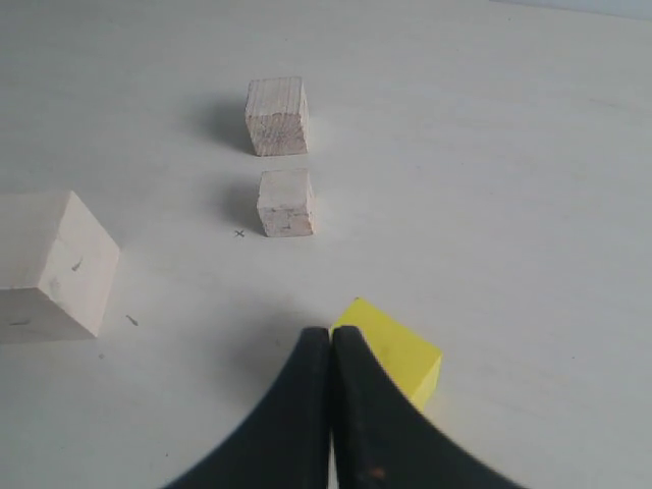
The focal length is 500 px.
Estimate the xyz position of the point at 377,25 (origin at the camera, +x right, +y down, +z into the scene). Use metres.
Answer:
(0.060, -0.223, 0.566)

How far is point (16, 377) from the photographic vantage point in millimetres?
372

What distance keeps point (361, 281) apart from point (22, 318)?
24.0 cm

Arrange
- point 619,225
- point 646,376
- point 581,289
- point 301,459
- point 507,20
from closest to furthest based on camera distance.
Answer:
point 301,459 → point 646,376 → point 581,289 → point 619,225 → point 507,20

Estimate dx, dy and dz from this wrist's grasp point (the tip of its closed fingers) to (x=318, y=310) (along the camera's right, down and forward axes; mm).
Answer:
(-6, 30, 252)

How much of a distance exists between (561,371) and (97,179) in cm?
42.1

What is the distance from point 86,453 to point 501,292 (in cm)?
30.3

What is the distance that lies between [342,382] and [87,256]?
1.117 ft

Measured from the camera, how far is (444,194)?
419mm

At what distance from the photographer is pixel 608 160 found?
1.374 feet

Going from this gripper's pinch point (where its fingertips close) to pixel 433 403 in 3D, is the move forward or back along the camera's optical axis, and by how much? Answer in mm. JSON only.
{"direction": "forward", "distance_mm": 204}

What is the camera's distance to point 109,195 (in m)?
0.466

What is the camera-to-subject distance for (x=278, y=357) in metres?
0.355

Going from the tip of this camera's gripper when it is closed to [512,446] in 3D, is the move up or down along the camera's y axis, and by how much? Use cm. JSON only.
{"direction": "down", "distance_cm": 9.9}

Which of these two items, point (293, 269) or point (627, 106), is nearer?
point (293, 269)

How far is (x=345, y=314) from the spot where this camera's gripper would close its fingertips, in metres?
0.181

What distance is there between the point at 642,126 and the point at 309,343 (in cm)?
44.4

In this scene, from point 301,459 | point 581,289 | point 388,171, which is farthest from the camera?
point 388,171

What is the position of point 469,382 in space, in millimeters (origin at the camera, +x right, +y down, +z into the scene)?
(95, 103, 329)

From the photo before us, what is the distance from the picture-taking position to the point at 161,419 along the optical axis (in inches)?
13.43

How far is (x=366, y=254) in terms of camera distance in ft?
1.295

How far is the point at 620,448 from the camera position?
0.297m

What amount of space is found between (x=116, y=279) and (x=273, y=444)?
0.376 meters

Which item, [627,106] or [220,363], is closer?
[220,363]

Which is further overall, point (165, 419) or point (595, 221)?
point (595, 221)

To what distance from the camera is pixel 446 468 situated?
64 mm

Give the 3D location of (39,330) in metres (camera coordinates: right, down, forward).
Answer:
(-0.207, 0.077, 0.369)
